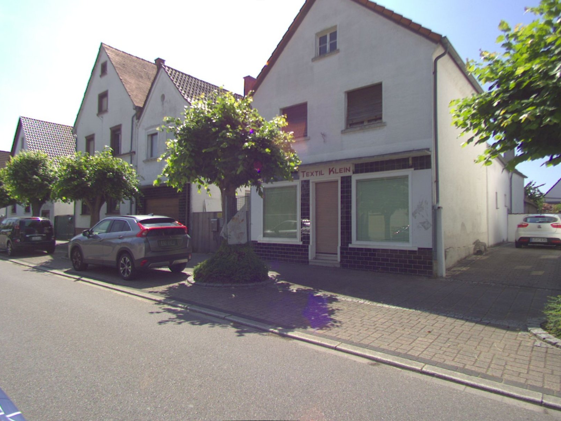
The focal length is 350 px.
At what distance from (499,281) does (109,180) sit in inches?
509

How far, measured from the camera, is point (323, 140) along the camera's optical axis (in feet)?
36.9

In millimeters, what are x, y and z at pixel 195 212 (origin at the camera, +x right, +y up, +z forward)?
(-3832, -86, 15610)

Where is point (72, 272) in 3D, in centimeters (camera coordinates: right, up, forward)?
(-620, -180, 1011)

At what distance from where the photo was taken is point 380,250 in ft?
32.5

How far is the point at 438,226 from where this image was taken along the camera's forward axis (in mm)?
8988

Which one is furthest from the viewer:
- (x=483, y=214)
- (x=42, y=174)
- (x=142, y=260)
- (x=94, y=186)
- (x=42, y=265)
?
(x=42, y=174)

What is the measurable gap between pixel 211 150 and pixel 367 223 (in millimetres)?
5118

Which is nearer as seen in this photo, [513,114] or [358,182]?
[513,114]

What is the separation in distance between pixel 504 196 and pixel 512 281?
13.0m

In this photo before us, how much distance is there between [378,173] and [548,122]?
5282 mm

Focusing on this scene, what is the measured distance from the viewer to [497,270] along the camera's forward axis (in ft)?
31.4

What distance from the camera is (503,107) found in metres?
5.25

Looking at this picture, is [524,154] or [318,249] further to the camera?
[318,249]

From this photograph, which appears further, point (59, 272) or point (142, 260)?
point (59, 272)

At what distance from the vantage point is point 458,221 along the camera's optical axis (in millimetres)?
10754

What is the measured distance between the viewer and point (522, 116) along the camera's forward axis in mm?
5363

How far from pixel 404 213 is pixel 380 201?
73 cm

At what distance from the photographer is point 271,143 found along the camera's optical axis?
755 centimetres

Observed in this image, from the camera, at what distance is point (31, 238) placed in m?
14.3

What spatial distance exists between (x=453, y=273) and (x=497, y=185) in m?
9.94

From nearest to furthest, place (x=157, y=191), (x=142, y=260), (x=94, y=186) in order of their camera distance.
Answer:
(x=142, y=260), (x=94, y=186), (x=157, y=191)

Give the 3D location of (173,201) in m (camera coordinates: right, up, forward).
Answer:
(-5.11, 0.43, 16.43)
